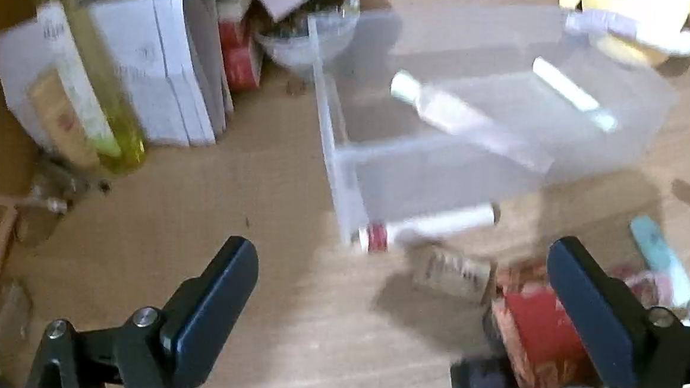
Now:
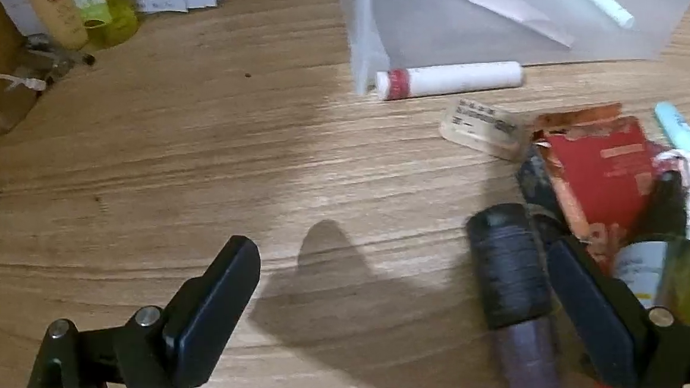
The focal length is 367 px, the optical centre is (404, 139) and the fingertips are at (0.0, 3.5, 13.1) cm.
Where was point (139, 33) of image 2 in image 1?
[148, 163]
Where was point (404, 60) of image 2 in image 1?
[382, 213]
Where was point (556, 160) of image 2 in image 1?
[510, 316]
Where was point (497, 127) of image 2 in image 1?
[465, 278]
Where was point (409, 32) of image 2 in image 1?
[387, 180]
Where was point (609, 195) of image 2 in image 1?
[561, 339]
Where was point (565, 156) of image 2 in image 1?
[519, 312]
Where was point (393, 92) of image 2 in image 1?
[373, 246]
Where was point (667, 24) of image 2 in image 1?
[653, 122]
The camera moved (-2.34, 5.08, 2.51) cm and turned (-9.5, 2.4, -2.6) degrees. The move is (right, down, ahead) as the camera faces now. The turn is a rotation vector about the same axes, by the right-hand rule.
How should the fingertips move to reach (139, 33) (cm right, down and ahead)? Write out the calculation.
Match in image 1: (148, 163)
Lens distortion: too large to triangulate
Depth by eye ≈ 22.3 cm
Right of the camera ≈ -20.7 cm
Down from the camera ≈ -8.3 cm
From the fingertips = (right, down, depth) − fingertips = (-20.7, -8.3, 22.3) − (0.0, 3.5, 13.1) = (-20.7, -11.8, 9.2) cm
If I closed now, would that point be between the fingertips? no
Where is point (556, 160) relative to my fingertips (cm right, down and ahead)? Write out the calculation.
Match in image 1: (510, 316)
Lens distortion: too large to triangulate
Depth by eye ≈ 14.6 cm
Right of the camera ≈ 6.5 cm
Down from the camera ≈ 0.9 cm
From the fingertips = (right, down, depth) − fingertips = (6.5, 0.9, 14.6) − (0.0, 3.5, 13.1) = (6.5, -2.6, 1.5) cm
If I closed now, would that point be between the fingertips? no
